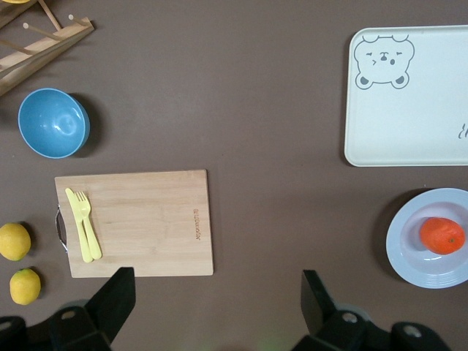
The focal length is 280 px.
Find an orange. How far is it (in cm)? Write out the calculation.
Position in the image: (441, 234)
Edges: (442, 218), (442, 254)
Apparent span = 254 - 218 = 36 px
Physical span: about 7.2 cm
Depth = focal length * physical span / apparent span = 280 * 7.2 / 36 = 56.0 cm
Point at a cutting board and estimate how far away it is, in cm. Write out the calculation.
Position in the image: (150, 217)
Edges: (66, 229), (209, 222)
Apparent span = sqrt((209 - 66)^2 + (229 - 222)^2) = 143 px
Physical span: about 32.3 cm
Depth = focal length * physical span / apparent span = 280 * 32.3 / 143 = 63.2 cm
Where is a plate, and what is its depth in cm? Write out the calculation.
Position in the image: (406, 107)
Edges: (406, 27), (406, 165)
Apparent span = 165 - 27 = 138 px
Physical span: about 26.8 cm
Depth = focal length * physical span / apparent span = 280 * 26.8 / 138 = 54.4 cm
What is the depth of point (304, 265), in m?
0.64
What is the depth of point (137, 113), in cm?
58.9
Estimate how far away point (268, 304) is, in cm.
65.8
